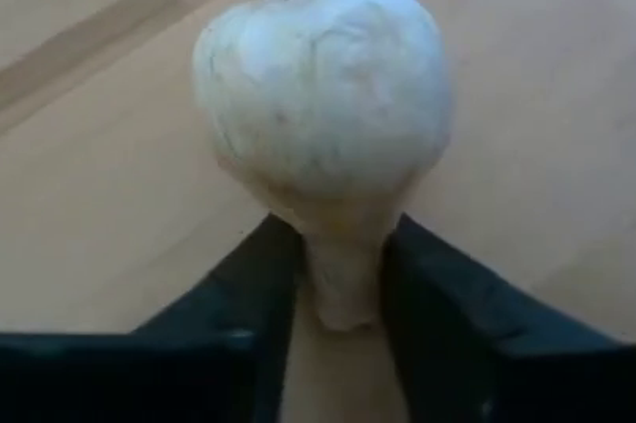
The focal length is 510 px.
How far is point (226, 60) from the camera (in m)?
0.086
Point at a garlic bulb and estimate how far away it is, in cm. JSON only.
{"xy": [322, 84], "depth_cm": 8.0}
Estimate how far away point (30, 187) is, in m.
0.122
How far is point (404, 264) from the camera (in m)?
0.081
